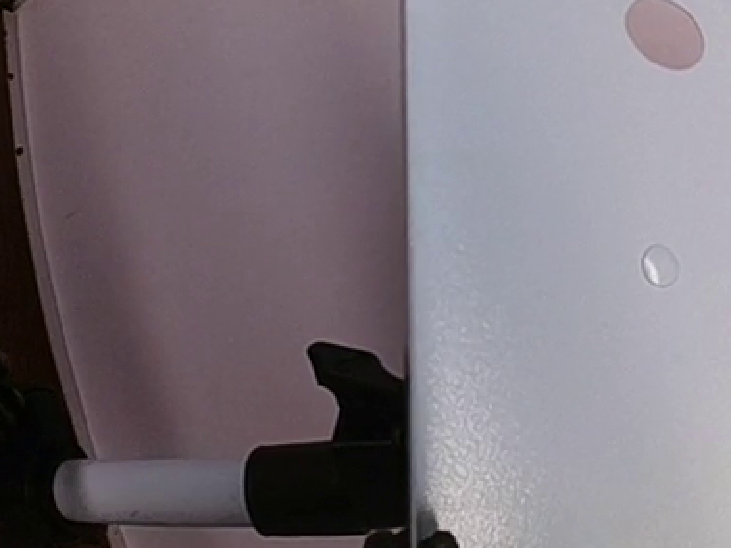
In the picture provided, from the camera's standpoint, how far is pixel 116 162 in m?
0.612

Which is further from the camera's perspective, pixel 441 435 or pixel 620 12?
pixel 620 12

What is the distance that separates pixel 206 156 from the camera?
22.57 inches

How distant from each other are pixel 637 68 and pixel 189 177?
0.504m

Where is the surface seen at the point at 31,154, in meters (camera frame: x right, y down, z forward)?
(-0.375, -0.125, 0.657)

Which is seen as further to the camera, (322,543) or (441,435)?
(322,543)

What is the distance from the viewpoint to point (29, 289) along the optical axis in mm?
591

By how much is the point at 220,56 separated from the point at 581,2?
0.499m

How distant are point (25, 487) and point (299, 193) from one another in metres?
0.403

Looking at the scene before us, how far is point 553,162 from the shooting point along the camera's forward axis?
0.123 m

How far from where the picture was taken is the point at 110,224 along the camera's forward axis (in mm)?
611

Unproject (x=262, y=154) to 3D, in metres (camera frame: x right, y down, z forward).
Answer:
(-0.089, -0.102, 0.553)

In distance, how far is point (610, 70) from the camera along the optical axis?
0.129 meters

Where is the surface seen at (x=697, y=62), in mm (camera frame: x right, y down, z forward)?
(75, -47, 129)

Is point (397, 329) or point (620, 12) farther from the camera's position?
point (397, 329)

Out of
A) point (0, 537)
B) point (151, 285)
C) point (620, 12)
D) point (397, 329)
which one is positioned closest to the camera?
point (620, 12)

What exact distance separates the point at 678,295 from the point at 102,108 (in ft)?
2.070

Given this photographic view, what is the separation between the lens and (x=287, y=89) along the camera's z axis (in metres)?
0.546

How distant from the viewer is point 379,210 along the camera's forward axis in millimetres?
513

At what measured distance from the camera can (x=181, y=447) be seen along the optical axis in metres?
0.572

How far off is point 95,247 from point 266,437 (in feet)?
0.845

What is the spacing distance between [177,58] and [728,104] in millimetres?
560

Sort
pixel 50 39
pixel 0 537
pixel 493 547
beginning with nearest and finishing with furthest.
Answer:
pixel 493 547
pixel 0 537
pixel 50 39
